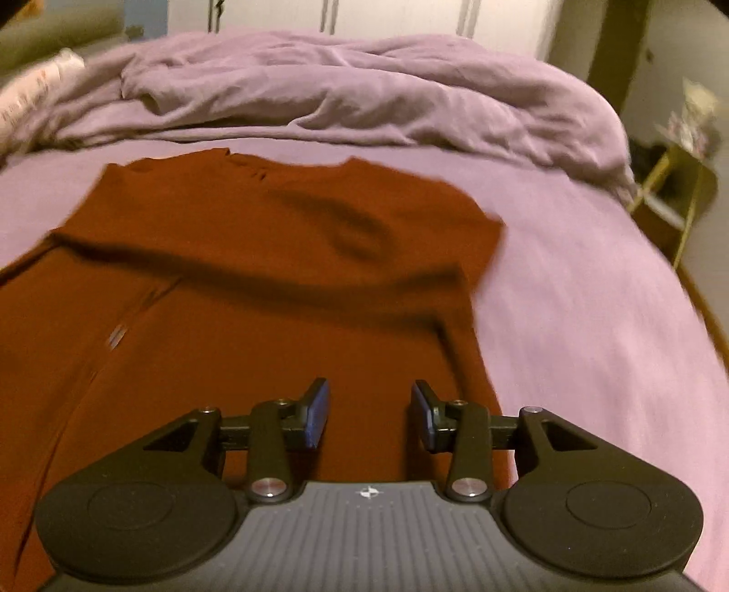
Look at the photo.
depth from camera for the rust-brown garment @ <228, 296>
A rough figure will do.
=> Around 8 in.
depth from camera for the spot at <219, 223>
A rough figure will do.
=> Around 11 in.
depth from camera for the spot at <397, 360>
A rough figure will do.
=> Around 7 in.
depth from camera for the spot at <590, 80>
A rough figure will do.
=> Around 97 in.
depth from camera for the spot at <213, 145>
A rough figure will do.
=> Around 18 in.
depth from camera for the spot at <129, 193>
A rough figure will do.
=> Around 12 in.
